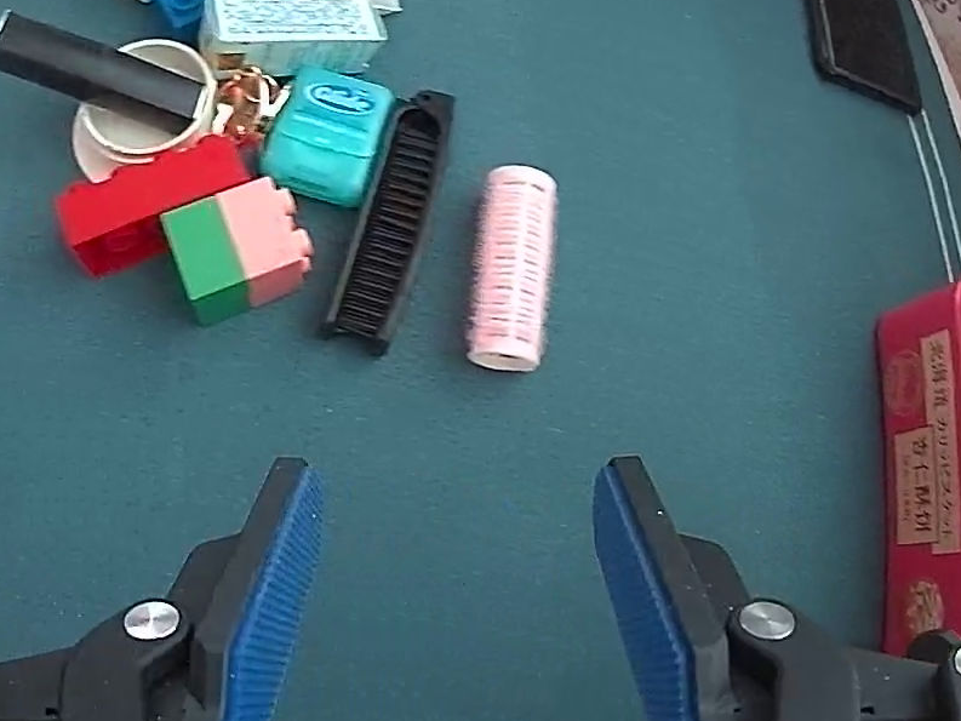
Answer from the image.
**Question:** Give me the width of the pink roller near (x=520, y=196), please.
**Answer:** 26 mm.

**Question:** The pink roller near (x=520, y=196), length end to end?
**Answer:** 72 mm.

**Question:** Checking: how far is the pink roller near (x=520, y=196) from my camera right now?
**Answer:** 258 mm.

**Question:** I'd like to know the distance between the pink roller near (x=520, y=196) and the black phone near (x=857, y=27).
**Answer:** 254 mm.

